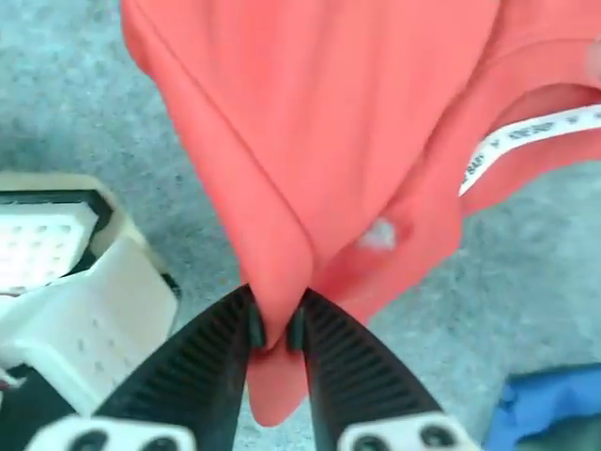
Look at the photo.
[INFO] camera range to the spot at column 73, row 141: 7.5 inches
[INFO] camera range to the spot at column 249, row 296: 5.0 inches
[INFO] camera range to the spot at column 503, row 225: 8.8 inches
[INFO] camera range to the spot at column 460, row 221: 8.0 inches
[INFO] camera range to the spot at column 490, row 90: 7.0 inches
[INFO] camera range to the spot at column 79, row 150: 7.6 inches
